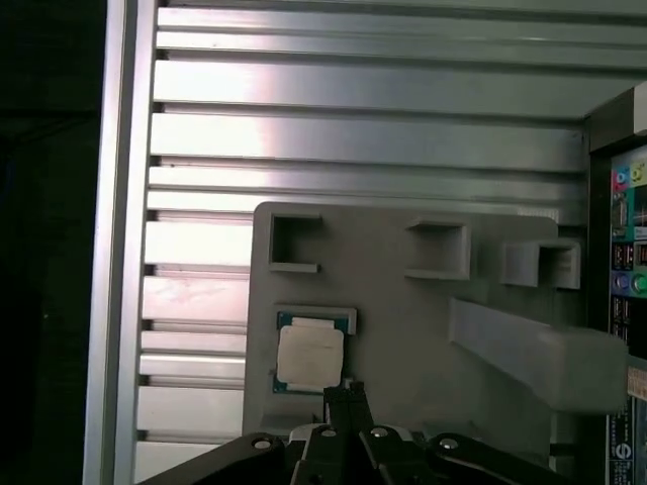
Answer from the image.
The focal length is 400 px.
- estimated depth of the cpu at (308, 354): 266 mm
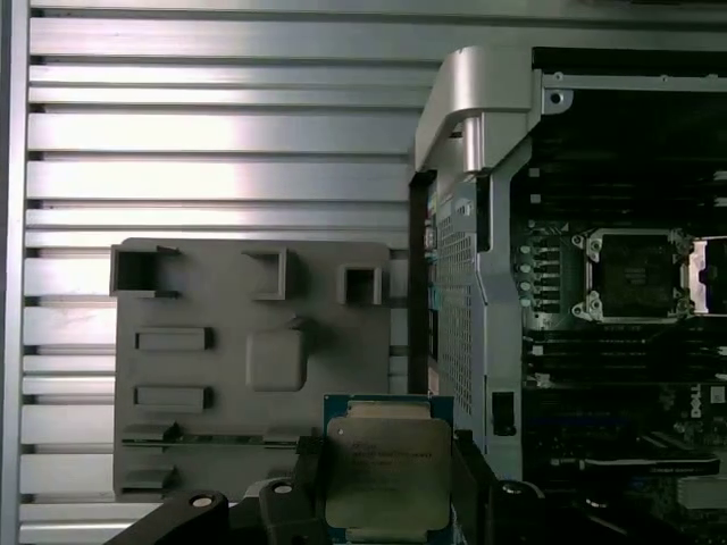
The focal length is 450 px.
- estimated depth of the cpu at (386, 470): 150 mm
